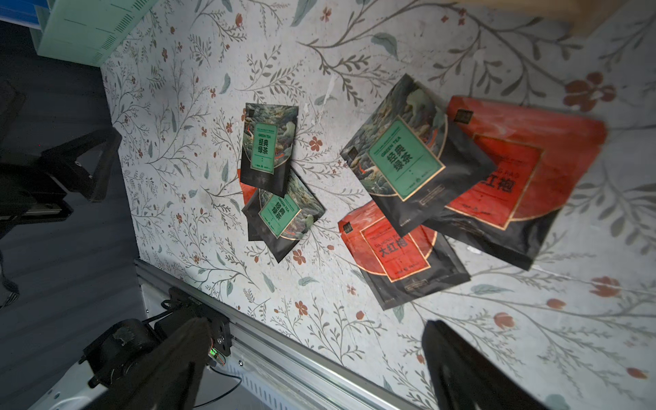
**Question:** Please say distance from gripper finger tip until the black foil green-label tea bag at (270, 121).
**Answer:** 21.4 centimetres.

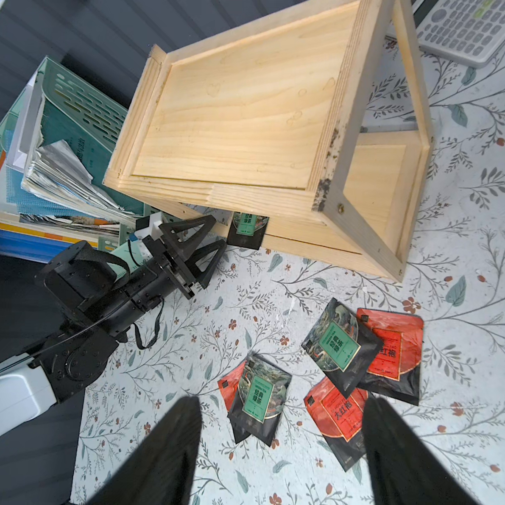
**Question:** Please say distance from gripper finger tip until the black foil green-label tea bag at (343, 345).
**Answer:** 28.7 centimetres.

